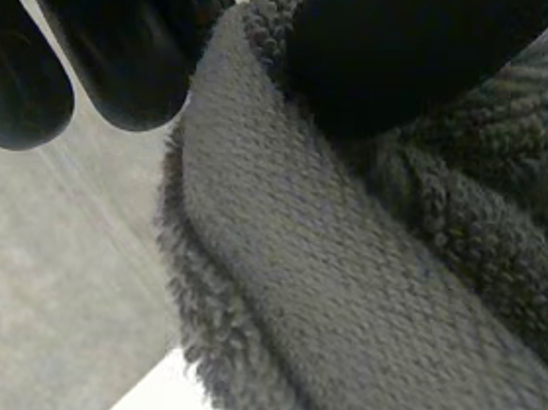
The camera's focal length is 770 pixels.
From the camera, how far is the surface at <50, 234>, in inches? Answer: 29.4 inches
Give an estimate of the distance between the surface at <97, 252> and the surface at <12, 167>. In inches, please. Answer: 4.7 inches
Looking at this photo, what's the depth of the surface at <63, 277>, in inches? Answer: 29.7 inches
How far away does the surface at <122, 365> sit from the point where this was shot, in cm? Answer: 78.7 centimetres
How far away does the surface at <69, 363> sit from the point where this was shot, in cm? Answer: 76.2 centimetres
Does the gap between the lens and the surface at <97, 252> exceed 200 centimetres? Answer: Nope
